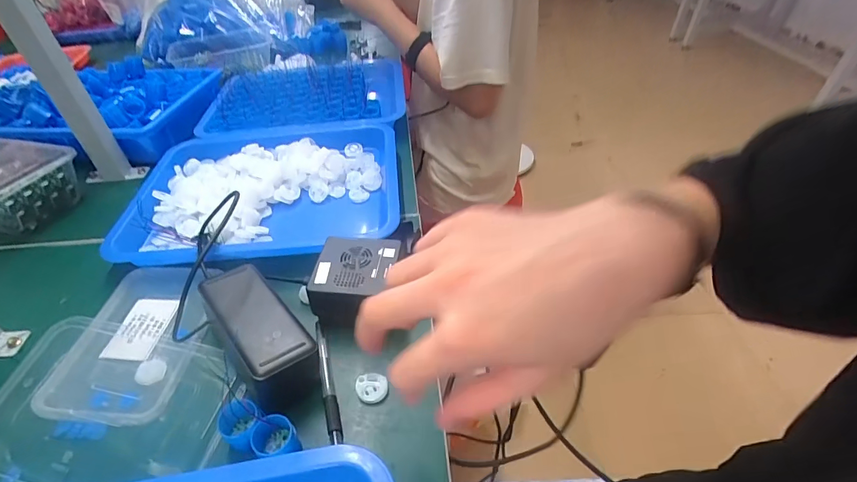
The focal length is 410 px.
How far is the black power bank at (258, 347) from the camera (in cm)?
35.6
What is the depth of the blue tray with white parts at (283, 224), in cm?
53.7
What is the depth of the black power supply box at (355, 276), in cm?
39.2
